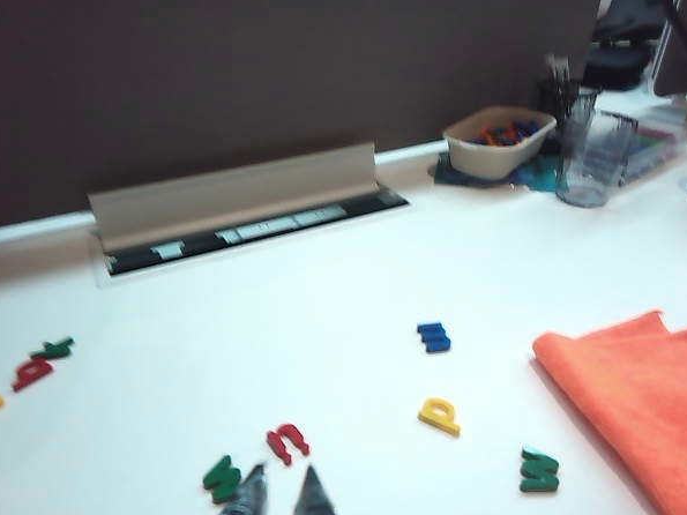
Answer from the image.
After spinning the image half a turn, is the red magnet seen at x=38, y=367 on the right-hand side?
yes
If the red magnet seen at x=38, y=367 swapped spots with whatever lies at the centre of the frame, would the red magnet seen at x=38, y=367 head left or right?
right
